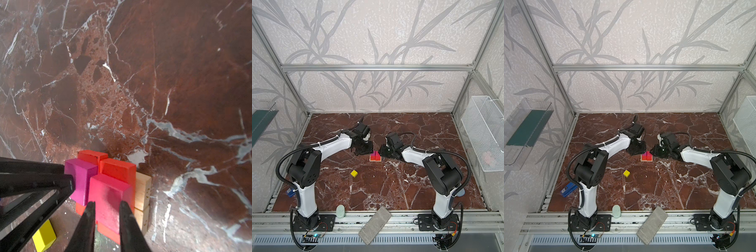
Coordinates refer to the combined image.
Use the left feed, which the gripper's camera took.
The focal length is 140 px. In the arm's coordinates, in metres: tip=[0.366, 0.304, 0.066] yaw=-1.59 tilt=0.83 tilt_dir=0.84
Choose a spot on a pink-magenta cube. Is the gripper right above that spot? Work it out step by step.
Pink-magenta cube: at (108, 187)
Where the gripper would land: (111, 203)
Offset right in the image ≈ -0.003 m
Offset up in the image ≈ 0.009 m
Image right, in the arm's axes = (cos(yaw), sin(yaw)) = (cos(-1.59), sin(-1.59)) = (-0.019, -1.000)
Image up, in the arm's axes = (-sin(yaw), cos(yaw)) = (1.000, -0.019)
Move = offset right × image right + offset up × image up = -0.003 × (-0.019, -1.000) + 0.009 × (1.000, -0.019) = (0.009, 0.003) m
New position = tip + move = (0.366, 0.304) + (0.009, 0.003) = (0.375, 0.307) m
Length of the move = √(0.009² + 0.003²) = 0.009 m
Lined up (within 0.02 m)? 0.009 < 0.02, so yes
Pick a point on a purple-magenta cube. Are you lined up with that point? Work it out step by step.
Purple-magenta cube: at (81, 174)
Where the gripper would land: (111, 203)
Offset right in the image ≈ -0.031 m
Offset up in the image ≈ 0.013 m
Image right, in the arm's axes = (cos(yaw), sin(yaw)) = (cos(-1.59), sin(-1.59)) = (-0.019, -1.000)
Image up, in the arm's axes = (-sin(yaw), cos(yaw)) = (1.000, -0.019)
Move = offset right × image right + offset up × image up = -0.031 × (-0.019, -1.000) + 0.013 × (1.000, -0.019) = (0.014, 0.031) m
New position = tip + move = (0.366, 0.304) + (0.014, 0.031) = (0.380, 0.335) m
Length of the move = √(0.014² + 0.031²) = 0.034 m
Lined up (within 0.02 m)? 0.034 ≥ 0.02, so no
